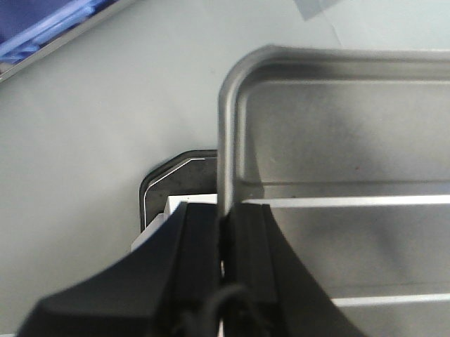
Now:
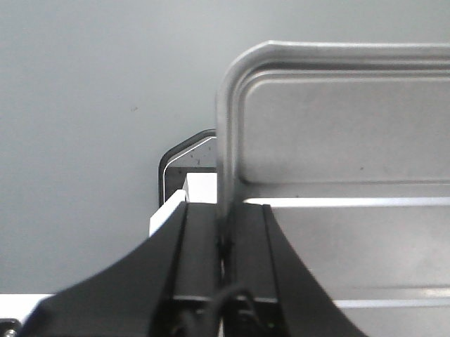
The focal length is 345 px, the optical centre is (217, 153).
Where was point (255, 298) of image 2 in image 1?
moved
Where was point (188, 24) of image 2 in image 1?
[159, 52]
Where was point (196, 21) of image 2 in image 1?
[167, 49]
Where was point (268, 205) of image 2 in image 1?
moved
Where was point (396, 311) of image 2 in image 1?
hidden
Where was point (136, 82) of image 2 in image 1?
[110, 110]
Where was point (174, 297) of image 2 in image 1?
on the gripper
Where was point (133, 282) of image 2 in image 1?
on the gripper
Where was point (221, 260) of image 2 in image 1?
on the gripper
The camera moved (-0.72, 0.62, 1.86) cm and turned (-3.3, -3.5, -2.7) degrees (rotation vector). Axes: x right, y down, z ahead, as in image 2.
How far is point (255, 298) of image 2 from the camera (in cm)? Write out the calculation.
In image 1: it moved, so can't triangulate
Depth ~ 7.3 cm
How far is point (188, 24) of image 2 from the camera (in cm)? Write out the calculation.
In image 1: (159, 52)
Lens distortion: small
Corrected for the turn = (159, 52) rotated by (3.3, 3.5, 2.7) degrees = (185, 29)
Shift in y = 29 - 24 = 5 px, too small to triangulate
Depth ~ 90.3 cm
